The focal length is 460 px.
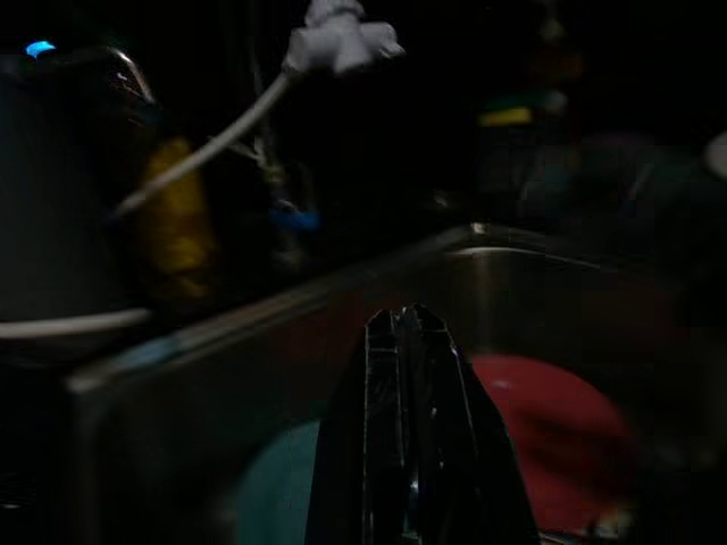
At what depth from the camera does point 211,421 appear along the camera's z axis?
456mm

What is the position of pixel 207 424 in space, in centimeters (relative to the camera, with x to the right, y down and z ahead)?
(-15.7, 15.3, 45.3)

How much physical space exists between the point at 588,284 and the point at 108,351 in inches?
19.24

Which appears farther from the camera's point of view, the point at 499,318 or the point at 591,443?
the point at 499,318

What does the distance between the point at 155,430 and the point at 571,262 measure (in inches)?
18.02

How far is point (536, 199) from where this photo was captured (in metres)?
0.68

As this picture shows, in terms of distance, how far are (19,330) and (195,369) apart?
14.6 centimetres

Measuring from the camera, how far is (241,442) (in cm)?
48.1

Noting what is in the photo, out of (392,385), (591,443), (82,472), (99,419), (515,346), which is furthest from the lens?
(515,346)

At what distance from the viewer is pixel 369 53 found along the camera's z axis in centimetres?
35.5

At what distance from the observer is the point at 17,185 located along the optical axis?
1.127ft

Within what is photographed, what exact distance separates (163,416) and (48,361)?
0.10 metres

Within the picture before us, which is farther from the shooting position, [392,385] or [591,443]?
[591,443]

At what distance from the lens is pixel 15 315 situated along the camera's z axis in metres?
0.36

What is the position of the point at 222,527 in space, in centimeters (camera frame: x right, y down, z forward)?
(-13.6, 24.3, 43.1)

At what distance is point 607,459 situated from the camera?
1.403ft

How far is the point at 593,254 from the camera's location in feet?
1.68

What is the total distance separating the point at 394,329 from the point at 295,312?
16.42 inches

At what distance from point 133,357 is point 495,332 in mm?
415

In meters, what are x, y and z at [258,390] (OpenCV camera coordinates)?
(-0.115, 0.128, 0.485)

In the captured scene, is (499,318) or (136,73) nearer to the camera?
(136,73)

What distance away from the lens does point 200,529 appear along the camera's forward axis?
0.43m

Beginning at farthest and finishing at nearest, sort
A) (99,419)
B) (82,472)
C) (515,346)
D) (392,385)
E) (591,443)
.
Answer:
(515,346) > (591,443) > (99,419) > (82,472) > (392,385)
